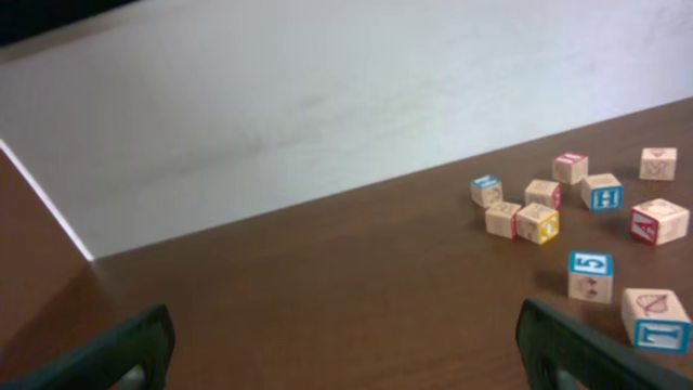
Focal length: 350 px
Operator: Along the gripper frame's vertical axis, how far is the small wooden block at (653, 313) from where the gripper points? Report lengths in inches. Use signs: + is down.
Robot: 4.4
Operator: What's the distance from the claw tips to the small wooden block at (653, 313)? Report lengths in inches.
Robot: 10.7
